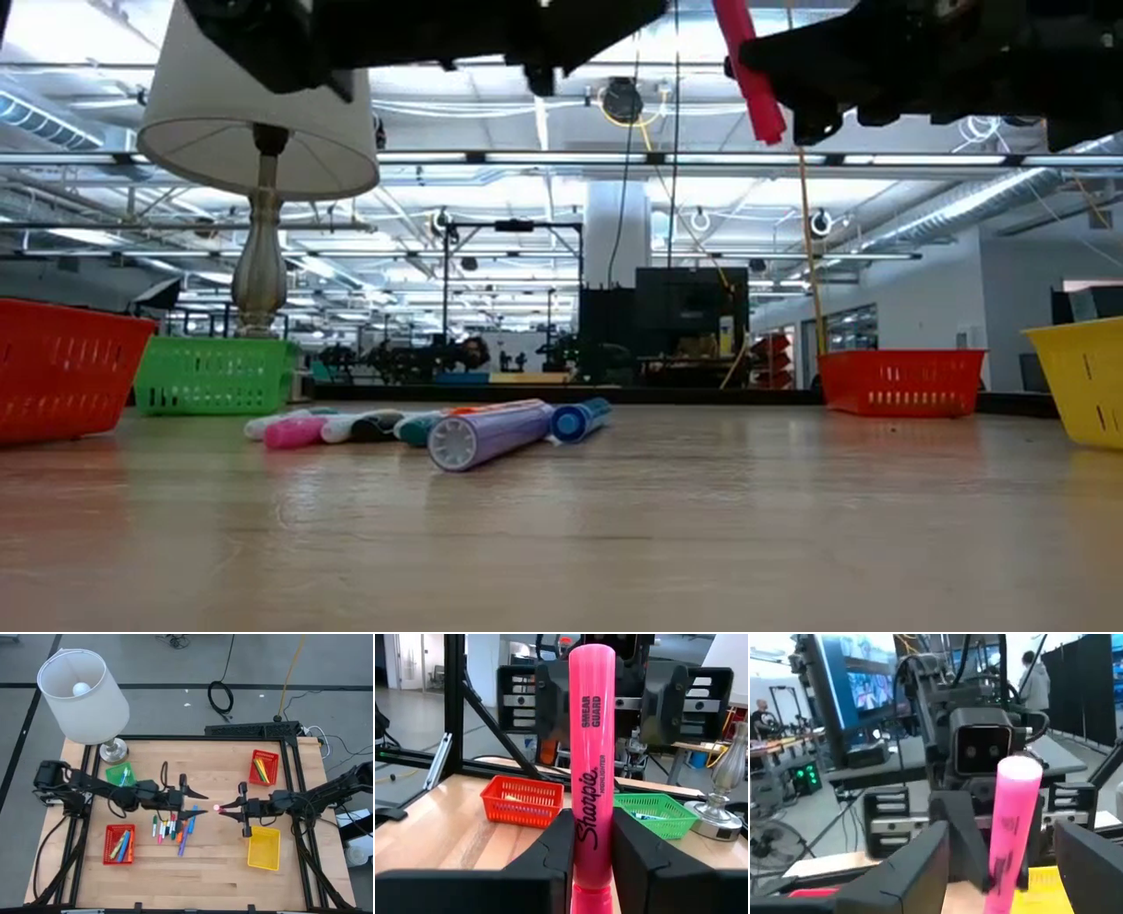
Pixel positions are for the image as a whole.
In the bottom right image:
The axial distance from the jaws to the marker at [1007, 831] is 1.0 in.
